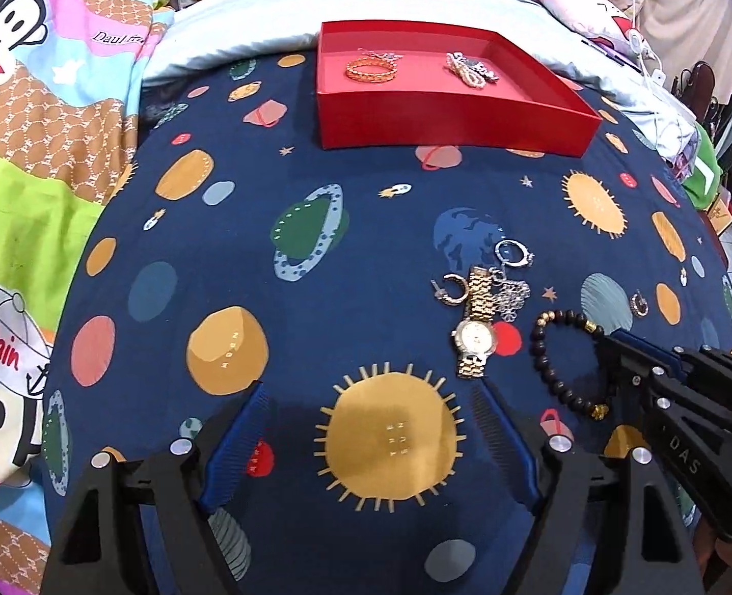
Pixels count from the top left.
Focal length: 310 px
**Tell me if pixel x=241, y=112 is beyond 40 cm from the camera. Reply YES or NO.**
NO

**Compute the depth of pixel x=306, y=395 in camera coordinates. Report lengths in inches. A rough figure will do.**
6 in

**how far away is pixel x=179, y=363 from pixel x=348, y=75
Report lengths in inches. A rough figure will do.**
12 in

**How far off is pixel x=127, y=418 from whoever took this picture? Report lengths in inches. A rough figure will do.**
5 in

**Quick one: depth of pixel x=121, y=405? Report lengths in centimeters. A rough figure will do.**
13 cm

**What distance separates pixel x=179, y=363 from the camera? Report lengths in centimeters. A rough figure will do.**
14 cm

